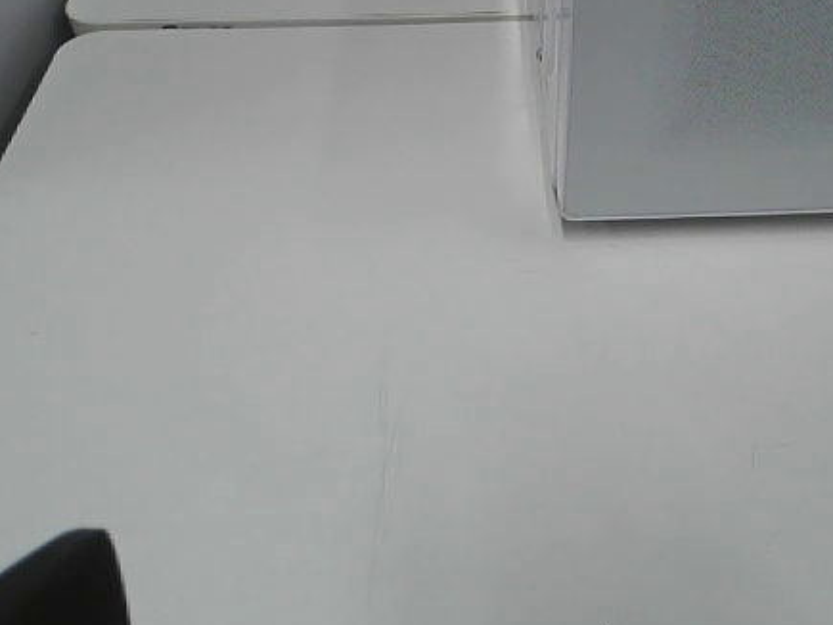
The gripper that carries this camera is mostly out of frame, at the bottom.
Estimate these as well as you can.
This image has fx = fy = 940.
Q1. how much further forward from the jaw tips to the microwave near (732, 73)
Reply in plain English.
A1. Along the gripper's pointing direction, the microwave near (732, 73) lies ahead of the fingertips by 14.9 inches.

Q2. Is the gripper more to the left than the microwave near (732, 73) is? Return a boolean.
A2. true

